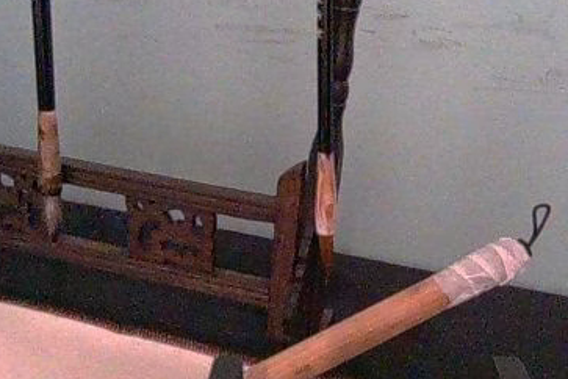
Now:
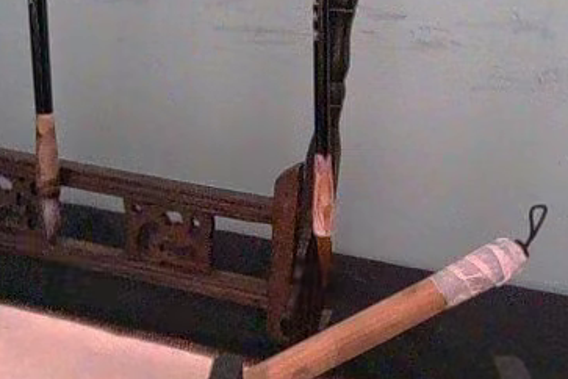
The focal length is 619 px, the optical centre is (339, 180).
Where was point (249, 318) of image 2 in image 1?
[250, 317]
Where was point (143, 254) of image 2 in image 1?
[144, 252]
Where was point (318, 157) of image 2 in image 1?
[321, 155]
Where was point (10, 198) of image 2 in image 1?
[11, 195]
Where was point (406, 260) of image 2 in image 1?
[407, 260]
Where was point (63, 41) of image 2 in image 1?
[65, 39]
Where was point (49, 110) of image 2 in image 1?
[51, 107]
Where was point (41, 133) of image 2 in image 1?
[43, 131]
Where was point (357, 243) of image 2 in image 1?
[359, 242]
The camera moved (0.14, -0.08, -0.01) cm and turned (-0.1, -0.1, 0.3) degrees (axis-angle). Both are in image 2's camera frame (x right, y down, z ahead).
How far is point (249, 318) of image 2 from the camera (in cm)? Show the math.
Same point in image 1: (250, 317)
Lens distortion: small
Without the rotation = (250, 317) rotated by (0.1, 0.1, -0.3) degrees = (252, 316)
Parallax in x = 252 - 249 = 3 px, too small to triangulate
Depth ≈ 37.4 cm
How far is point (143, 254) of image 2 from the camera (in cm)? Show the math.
Same point in image 1: (144, 252)
Lens distortion: small
Without the rotation = (144, 252) rotated by (0.1, 0.1, -0.3) degrees = (146, 252)
Parallax in x = 146 - 143 = 3 px, too small to triangulate
Depth ≈ 32.1 cm
